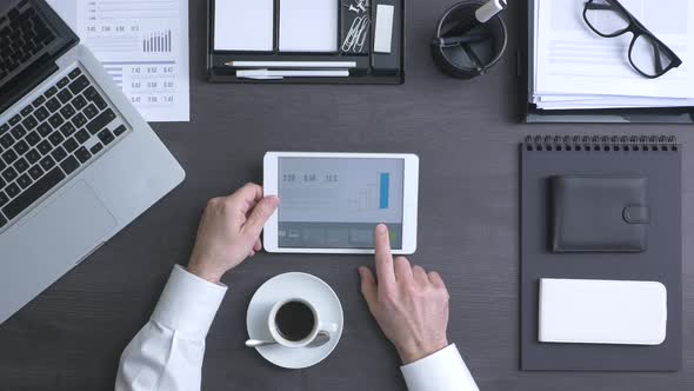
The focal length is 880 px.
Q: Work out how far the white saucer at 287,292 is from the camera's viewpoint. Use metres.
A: About 1.150 metres.
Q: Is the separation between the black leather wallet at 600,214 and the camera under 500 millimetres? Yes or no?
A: no
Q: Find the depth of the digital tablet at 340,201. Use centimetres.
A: It's about 114.3 centimetres away.
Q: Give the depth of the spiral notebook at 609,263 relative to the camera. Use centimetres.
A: Approximately 115.5 centimetres.
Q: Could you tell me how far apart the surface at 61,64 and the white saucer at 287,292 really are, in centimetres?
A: About 41.3 centimetres.
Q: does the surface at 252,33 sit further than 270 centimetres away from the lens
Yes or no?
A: no
